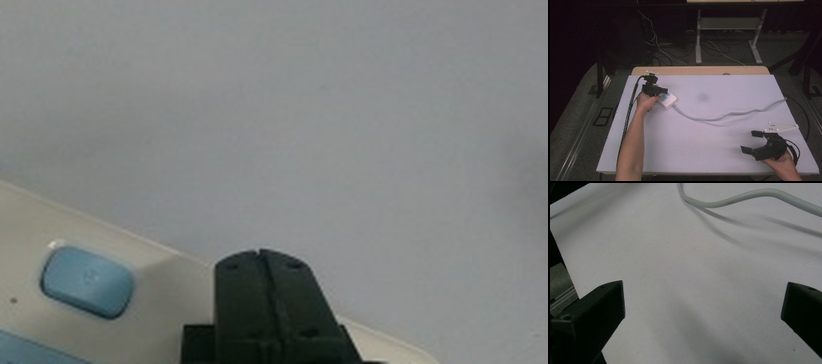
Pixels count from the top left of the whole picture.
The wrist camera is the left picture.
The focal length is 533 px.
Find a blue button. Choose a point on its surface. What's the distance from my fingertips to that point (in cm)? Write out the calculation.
Where the fingertips would meet: pixel (253, 296), depth ≈ 11.4 cm
Blue button: pixel (87, 279), depth ≈ 11.1 cm
Ahead = object depth − fingertip depth = 11.1 − 11.4 = -0.3 cm
Right of the fingertips ≈ -3.5 cm
Down from the fingertips ≈ -0.4 cm
Distance = √(ahead² + right² + down²) = √((-0.3)² + (-3.5)² + (-0.4)²) = 3.5 cm
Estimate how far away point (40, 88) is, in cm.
16.3
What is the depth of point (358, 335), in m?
0.12
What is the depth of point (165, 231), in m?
0.16
